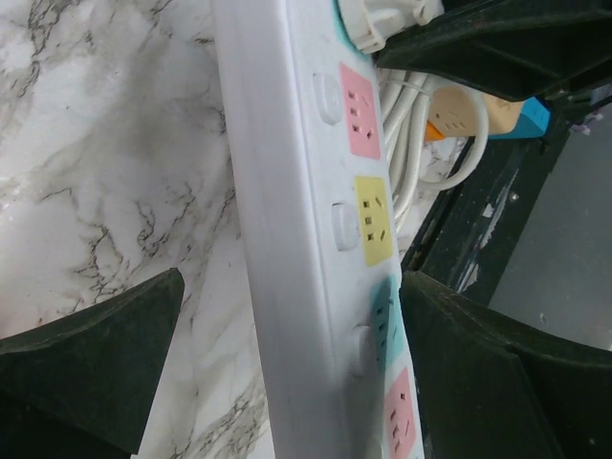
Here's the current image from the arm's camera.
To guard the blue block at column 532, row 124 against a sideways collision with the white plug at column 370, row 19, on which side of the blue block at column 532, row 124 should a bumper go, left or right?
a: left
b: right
a
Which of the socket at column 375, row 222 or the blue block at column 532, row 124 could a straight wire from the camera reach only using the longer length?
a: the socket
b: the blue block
b
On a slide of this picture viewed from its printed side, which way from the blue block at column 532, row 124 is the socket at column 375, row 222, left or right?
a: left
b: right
a
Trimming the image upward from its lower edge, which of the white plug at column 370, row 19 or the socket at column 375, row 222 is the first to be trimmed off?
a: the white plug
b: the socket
b
